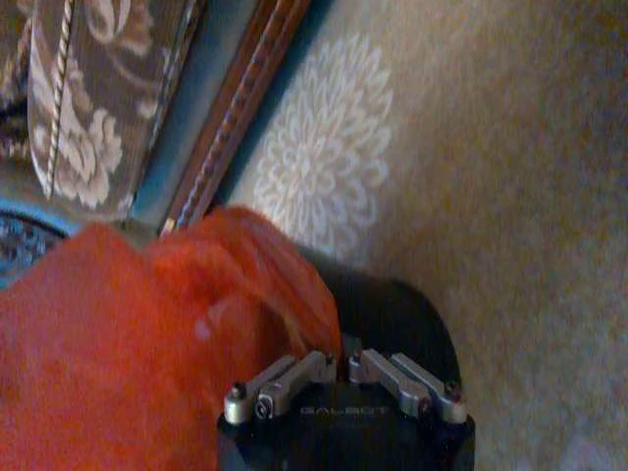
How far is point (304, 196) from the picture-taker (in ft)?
2.161

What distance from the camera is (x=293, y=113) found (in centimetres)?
75.0

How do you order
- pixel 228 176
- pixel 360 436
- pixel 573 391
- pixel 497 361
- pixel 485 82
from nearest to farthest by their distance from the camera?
pixel 360 436 < pixel 573 391 < pixel 497 361 < pixel 485 82 < pixel 228 176

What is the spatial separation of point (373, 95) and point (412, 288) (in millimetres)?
275

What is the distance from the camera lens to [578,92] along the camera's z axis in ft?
1.065

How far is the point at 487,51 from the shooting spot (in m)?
0.410

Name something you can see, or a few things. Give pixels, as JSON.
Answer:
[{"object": "bin", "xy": [402, 309]}]

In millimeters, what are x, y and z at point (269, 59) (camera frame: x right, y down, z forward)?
(-101, -293, 681)

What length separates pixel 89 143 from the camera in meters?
0.607

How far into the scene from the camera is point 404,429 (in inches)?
4.79

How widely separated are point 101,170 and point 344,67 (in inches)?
20.14

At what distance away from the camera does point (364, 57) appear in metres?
0.595

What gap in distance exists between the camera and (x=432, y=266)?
414mm

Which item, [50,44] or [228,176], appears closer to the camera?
[50,44]

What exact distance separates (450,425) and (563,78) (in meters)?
0.350

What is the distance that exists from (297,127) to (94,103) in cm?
39.0

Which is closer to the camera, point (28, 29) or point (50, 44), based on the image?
point (50, 44)

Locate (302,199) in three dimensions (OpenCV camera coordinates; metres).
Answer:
(-0.029, -0.066, 0.663)
